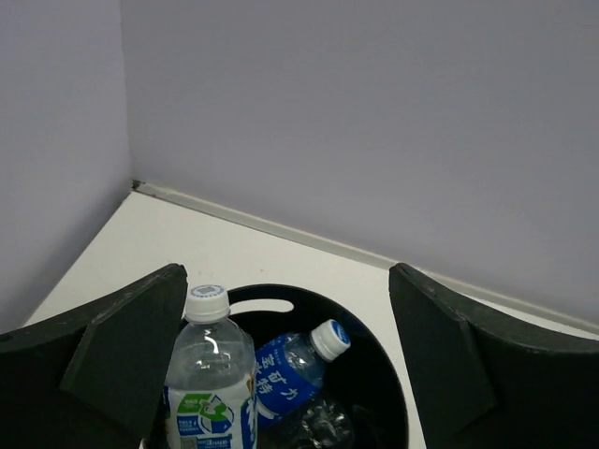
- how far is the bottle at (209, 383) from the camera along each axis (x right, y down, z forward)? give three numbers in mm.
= [-61, 102, 240]
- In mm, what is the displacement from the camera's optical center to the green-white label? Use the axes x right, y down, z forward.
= [-66, 129, 247]
